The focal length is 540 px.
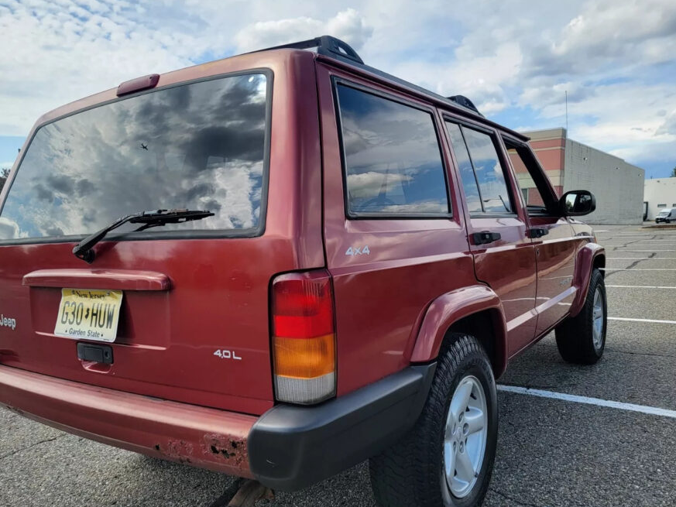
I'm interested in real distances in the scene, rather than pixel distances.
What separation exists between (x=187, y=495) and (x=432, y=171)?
6.21ft

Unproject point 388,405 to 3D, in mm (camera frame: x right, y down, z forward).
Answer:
(167, 507, 1788)

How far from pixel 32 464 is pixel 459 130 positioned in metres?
2.89

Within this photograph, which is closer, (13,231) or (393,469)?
(393,469)

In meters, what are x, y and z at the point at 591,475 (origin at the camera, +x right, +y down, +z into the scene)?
(1.24, 1.08, 2.64)

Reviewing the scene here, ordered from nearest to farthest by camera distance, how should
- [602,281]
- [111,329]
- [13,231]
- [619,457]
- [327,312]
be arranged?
[327,312] < [111,329] < [13,231] < [619,457] < [602,281]

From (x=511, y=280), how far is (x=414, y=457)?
1.26 meters

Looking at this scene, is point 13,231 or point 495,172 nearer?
point 13,231

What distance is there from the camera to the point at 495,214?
294cm

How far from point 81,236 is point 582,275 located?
3.55 m

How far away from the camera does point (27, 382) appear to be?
85.8 inches

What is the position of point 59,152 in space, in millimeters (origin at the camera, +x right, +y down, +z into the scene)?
(-1224, -442, 2353)

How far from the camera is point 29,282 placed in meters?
2.18

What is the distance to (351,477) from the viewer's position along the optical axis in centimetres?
265

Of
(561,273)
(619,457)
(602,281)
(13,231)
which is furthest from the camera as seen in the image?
(602,281)

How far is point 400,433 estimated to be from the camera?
186 centimetres

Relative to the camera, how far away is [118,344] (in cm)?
195

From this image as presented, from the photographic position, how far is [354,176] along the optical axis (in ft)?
6.38

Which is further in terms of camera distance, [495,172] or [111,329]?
[495,172]

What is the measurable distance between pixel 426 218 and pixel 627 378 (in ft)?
9.30

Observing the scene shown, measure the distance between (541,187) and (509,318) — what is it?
1629 mm

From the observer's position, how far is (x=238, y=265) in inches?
66.9

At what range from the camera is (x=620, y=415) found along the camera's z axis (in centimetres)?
339
